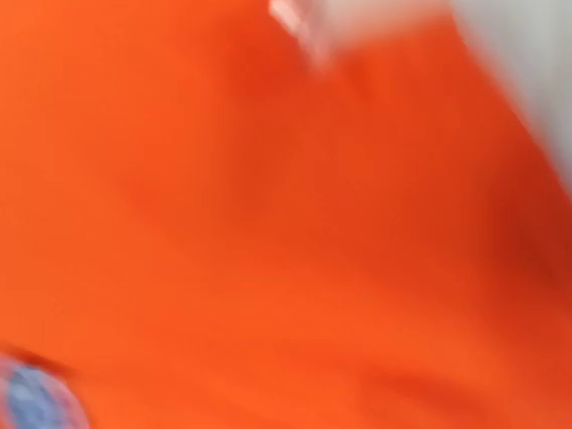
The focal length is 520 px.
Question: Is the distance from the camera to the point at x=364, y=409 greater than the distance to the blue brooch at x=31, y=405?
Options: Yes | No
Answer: No

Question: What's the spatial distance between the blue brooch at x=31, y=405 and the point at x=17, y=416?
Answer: 1.2cm

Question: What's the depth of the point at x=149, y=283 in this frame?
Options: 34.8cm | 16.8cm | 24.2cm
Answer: 16.8cm

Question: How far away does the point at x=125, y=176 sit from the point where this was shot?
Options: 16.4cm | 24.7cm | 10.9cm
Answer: 16.4cm

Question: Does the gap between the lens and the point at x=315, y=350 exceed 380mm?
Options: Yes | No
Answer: No

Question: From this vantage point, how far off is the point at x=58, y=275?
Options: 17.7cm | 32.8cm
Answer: 17.7cm

